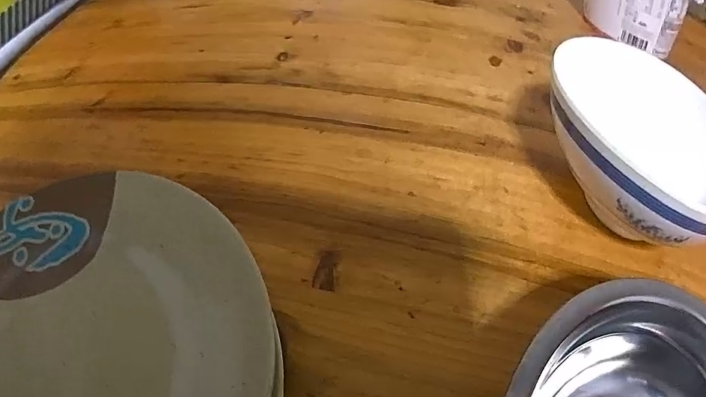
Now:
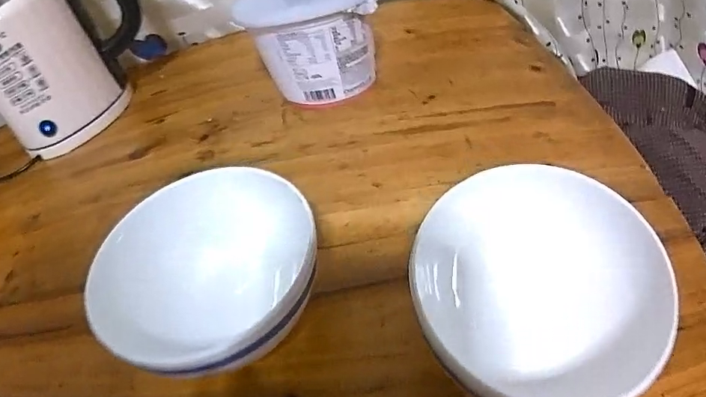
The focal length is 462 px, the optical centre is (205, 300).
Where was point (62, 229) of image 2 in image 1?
[358, 33]
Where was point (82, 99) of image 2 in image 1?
out of view
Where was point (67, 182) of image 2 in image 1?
out of view
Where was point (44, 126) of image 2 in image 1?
out of view
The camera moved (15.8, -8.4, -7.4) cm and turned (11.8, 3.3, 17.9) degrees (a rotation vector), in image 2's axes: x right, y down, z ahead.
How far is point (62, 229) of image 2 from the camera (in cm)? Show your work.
Match in image 1: (358, 33)
Lens distortion: too large to triangulate
Depth by eye ≈ 37.6 cm
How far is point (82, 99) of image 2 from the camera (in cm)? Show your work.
Match in image 1: out of view, so can't triangulate
Depth by eye ≈ 43.6 cm
